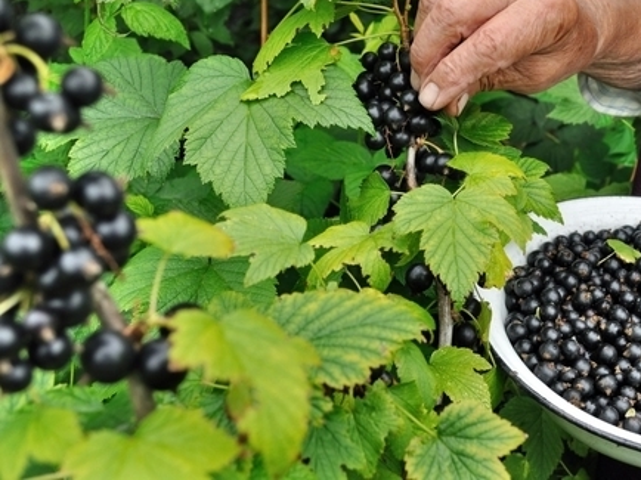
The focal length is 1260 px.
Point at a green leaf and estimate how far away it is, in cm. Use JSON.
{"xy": [253, 374], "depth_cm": 48.7}
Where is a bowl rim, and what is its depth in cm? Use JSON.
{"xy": [634, 437], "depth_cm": 69.6}
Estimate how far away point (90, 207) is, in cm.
47.2
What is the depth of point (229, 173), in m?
0.714
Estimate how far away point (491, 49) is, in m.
0.789
